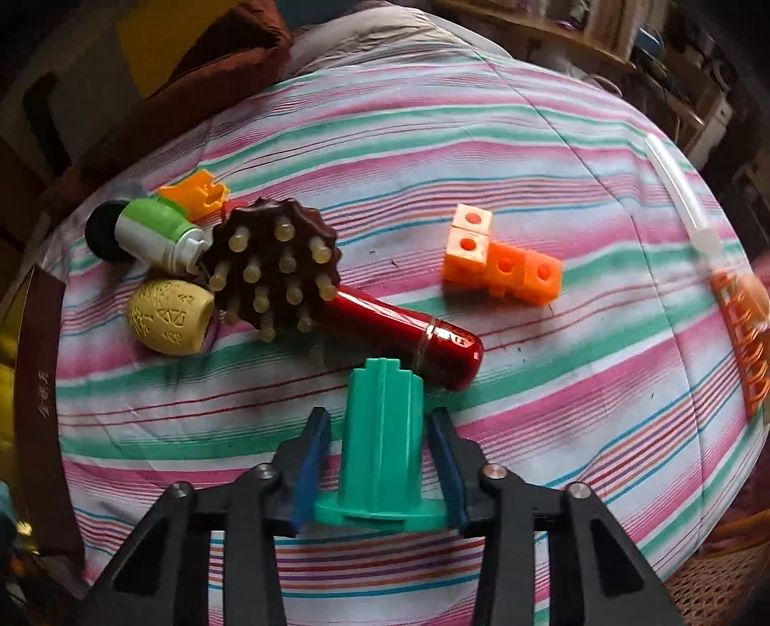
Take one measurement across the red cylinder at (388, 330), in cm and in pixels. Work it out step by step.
Real size ≈ 7.0 cm
Edges: (325, 304), (479, 369)
Apparent size = √((479 - 325)² + (369 - 304)²) = 167 px
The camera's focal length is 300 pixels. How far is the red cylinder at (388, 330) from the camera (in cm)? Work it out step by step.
Distance from the camera = focal length · real size / apparent size = 300 · 7.0 / 167 = 12.6 cm
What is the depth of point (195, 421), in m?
0.134
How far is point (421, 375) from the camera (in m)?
0.119
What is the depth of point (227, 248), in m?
0.110
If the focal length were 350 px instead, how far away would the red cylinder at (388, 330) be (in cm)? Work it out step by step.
Distance from the camera = focal length · real size / apparent size = 350 · 7.0 / 167 = 14.7 cm
